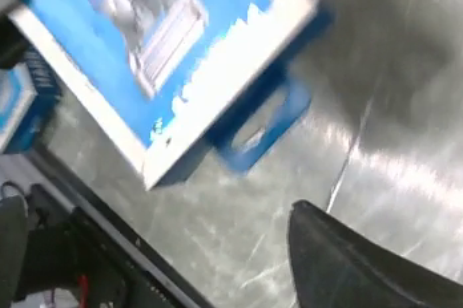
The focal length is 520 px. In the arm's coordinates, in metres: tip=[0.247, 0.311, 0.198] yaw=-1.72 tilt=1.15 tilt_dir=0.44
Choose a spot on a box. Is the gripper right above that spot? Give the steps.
Box: at (160, 12)
Where the gripper would land: (445, 180)
Offset right in the picture ≈ -0.064 m
Offset up in the picture ≈ 0.076 m
Picture right, in the arm's axes = (cos(yaw), sin(yaw)) = (cos(-1.72), sin(-1.72)) = (-0.149, -0.989)
Picture up, in the arm's axes = (-sin(yaw), cos(yaw)) = (0.989, -0.149)
Move = offset right × picture right + offset up × picture up = -0.064 × (-0.149, -0.989) + 0.076 × (0.989, -0.149) = (0.085, 0.052) m
Target = tip + move = (0.247, 0.311) + (0.085, 0.052) = (0.332, 0.363) m
Length of the move = √(0.085² + 0.052²) = 0.100 m
Lined up (within 0.02 m)? 0.100 ≥ 0.02, so no
